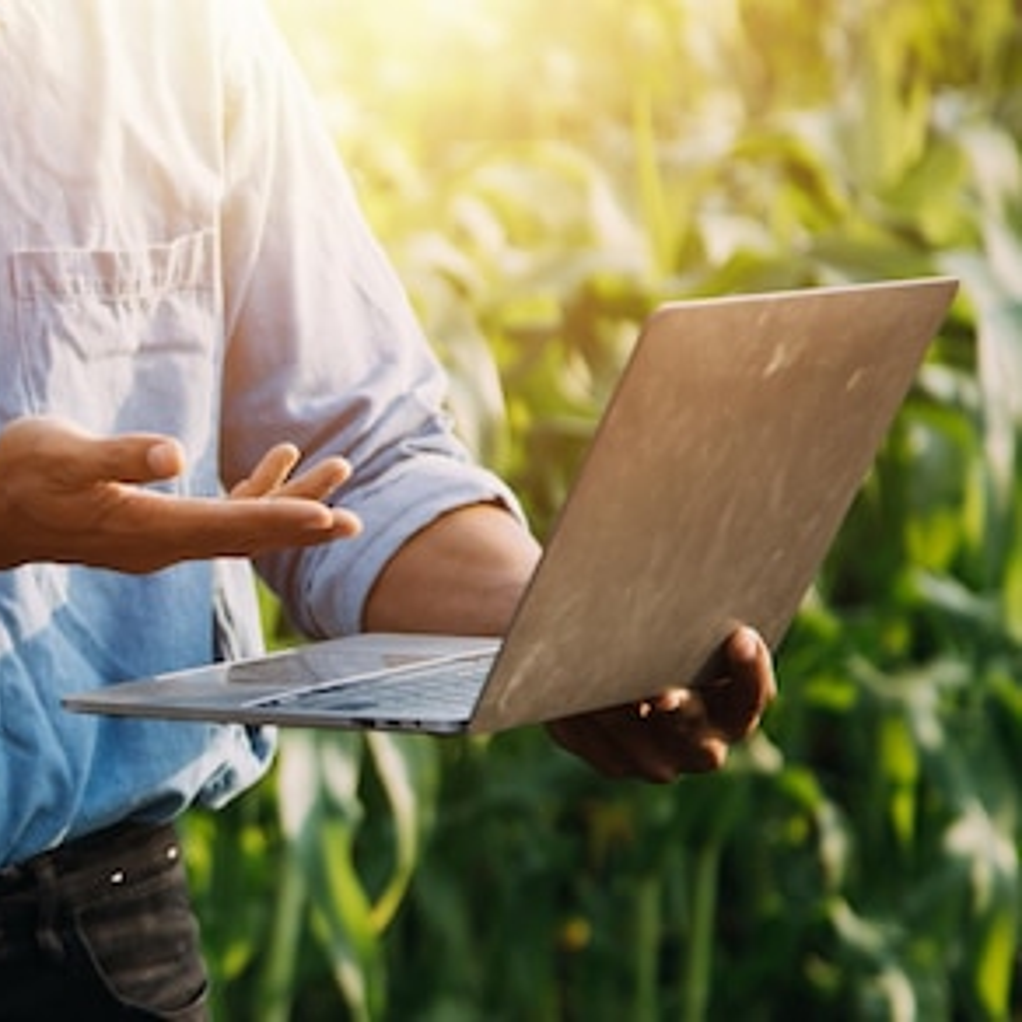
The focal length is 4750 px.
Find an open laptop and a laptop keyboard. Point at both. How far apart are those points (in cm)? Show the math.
Open laptop: at (631, 530), depth ≈ 229.2 cm
Laptop keyboard: at (400, 691), depth ≈ 233.9 cm
Offset across the image ≈ 13.3 cm
Depth offset = 233.9 - 229.2 = 4.7 cm
Total distance = sqrt(offset across the image^2 + depth offset^2) = sqrt(13.3^2 + 4.7^2) = 14.1 cm
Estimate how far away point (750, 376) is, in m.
2.296
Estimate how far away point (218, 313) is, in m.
2.629
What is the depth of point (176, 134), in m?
2.617
